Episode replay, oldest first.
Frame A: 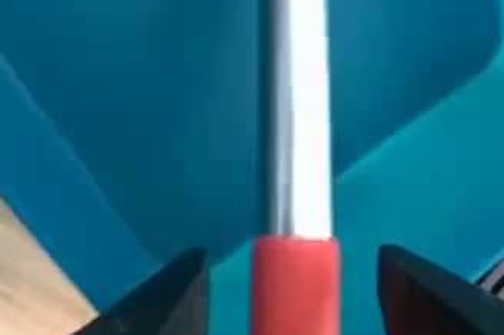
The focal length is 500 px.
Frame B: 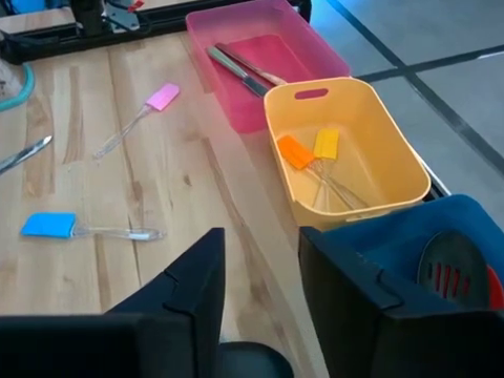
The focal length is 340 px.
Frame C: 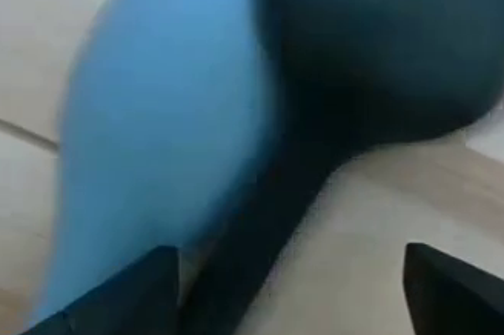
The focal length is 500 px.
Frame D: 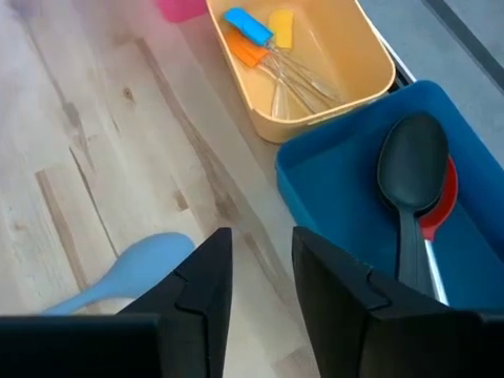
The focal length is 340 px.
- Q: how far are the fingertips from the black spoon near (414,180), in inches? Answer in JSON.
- {"answer_in": 11}
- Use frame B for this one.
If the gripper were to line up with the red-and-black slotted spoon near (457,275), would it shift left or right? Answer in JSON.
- {"answer": "right"}
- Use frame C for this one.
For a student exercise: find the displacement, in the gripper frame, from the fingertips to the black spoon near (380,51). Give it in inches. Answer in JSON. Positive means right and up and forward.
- {"right_in": 1, "up_in": 2, "forward_in": 0}
